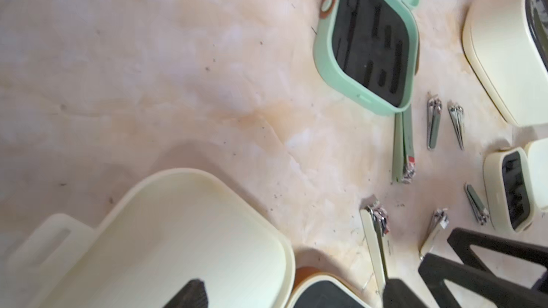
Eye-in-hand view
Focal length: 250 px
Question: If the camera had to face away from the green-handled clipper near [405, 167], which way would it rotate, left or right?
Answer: left

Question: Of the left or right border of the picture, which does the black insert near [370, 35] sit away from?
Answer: left

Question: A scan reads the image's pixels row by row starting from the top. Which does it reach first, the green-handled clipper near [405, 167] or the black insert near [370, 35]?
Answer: the black insert

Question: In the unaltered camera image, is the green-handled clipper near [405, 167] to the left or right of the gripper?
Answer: right

